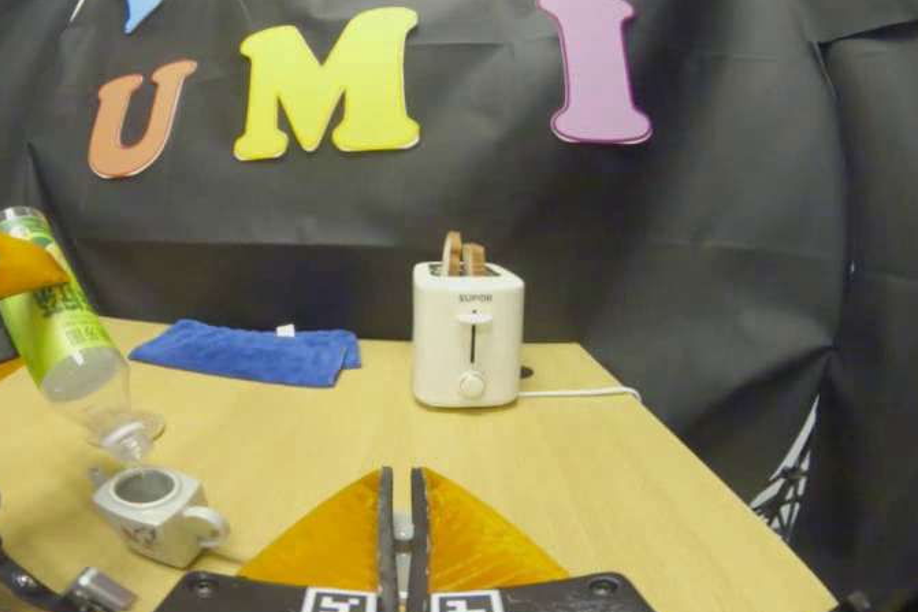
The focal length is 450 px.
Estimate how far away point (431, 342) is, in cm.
50.2
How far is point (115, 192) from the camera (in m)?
0.883
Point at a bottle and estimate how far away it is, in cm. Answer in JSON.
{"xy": [80, 368], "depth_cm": 19.9}
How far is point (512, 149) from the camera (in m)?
0.641
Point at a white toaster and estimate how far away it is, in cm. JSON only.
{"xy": [468, 303], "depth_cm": 47.7}
